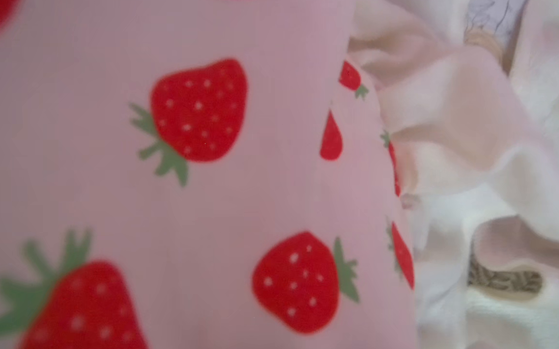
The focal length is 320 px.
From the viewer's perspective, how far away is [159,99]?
63 millimetres

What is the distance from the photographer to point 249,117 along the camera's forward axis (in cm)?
7.0

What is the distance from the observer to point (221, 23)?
0.069m

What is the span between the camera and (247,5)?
0.237 ft

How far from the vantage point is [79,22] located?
0.193 ft

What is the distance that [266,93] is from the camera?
72 millimetres

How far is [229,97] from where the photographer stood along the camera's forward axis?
6.9 cm

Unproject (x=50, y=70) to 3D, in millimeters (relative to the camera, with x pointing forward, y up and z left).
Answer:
(57, 16, 37)

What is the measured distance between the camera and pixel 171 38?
0.065 m

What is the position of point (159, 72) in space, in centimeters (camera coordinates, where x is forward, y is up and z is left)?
(6.4, 1.8, 2.2)

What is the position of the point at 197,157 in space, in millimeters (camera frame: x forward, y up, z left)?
(66, 3, 16)

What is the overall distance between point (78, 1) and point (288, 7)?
4.1cm

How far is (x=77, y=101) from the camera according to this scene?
0.058 metres

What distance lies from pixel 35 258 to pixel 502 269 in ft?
0.549

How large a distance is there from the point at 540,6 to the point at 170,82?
18.5cm
